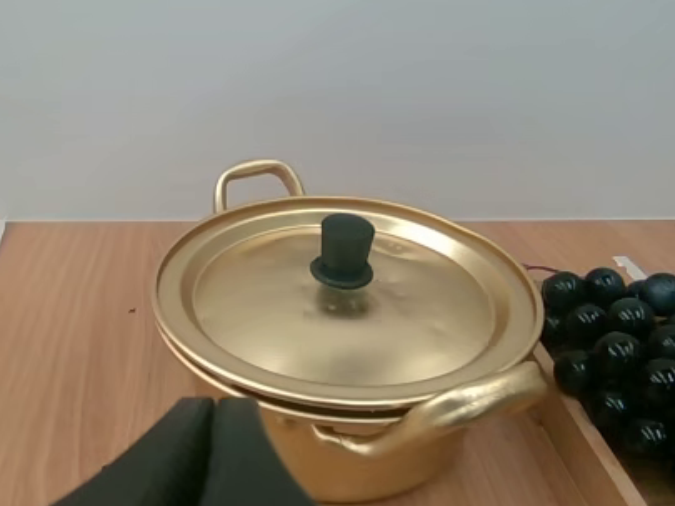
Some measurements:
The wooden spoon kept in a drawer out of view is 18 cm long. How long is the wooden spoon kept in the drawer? 18 cm
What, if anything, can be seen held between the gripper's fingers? Nothing can be seen held between the gripper's fingers.
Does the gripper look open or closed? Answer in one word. Closed
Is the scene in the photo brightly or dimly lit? The scene is brightly and fairly evenly lit.
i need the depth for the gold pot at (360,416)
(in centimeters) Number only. 22.0
